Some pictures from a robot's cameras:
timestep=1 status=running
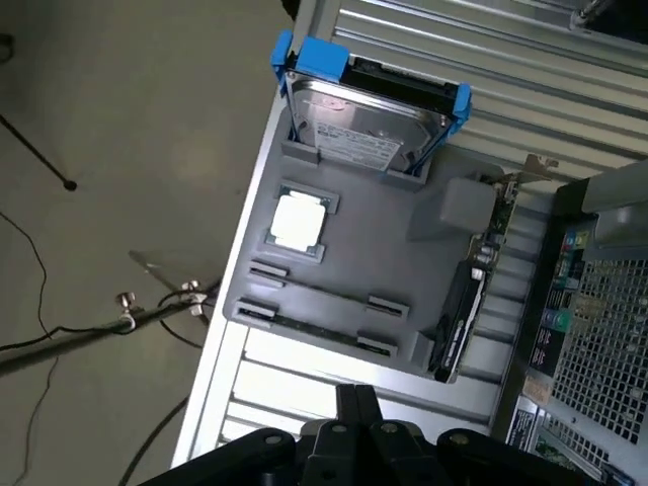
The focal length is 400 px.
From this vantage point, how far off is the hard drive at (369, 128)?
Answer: approx. 10.1 in
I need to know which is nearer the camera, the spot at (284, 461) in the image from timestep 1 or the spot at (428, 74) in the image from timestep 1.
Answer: the spot at (284, 461) in the image from timestep 1
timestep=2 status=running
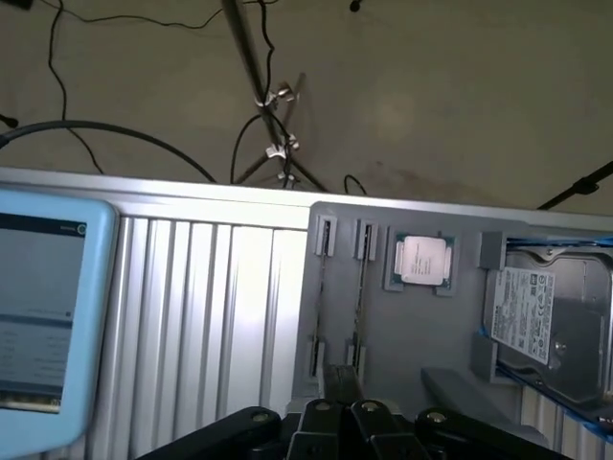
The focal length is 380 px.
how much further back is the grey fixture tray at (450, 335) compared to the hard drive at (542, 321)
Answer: approx. 3.5 in
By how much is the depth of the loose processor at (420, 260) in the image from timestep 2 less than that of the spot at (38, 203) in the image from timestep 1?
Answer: 35.9 in
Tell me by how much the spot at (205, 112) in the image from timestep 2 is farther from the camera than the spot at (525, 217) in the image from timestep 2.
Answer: approx. 33.5 in
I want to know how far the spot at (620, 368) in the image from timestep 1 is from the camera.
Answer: approx. 9.9 in
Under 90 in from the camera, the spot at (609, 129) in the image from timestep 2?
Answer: yes
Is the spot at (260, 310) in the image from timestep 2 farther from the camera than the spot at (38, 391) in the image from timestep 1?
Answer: no
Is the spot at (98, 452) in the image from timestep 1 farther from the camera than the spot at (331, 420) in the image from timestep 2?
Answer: yes
